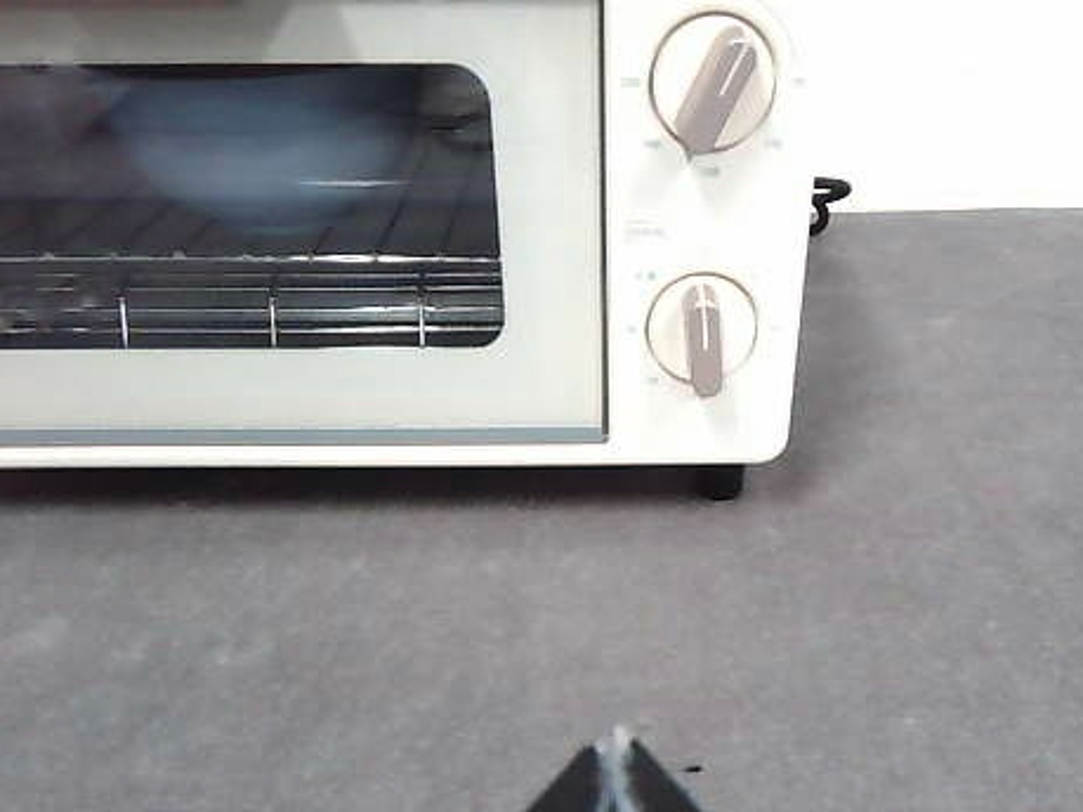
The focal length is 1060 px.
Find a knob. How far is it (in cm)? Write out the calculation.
Position in the image: (713, 64)
Edges: (656, 111), (770, 54)
Apparent size = √((770 - 656)² + (111 - 54)²) = 127 px
Real size ≈ 3.6 cm
Depth = focal length × real size / apparent size = 1060 × 3.6 / 127 = 30.0 cm
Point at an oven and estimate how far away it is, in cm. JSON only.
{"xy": [215, 317], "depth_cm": 35.2}
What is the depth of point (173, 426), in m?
0.372
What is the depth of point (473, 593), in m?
0.359
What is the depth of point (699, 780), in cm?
28.9
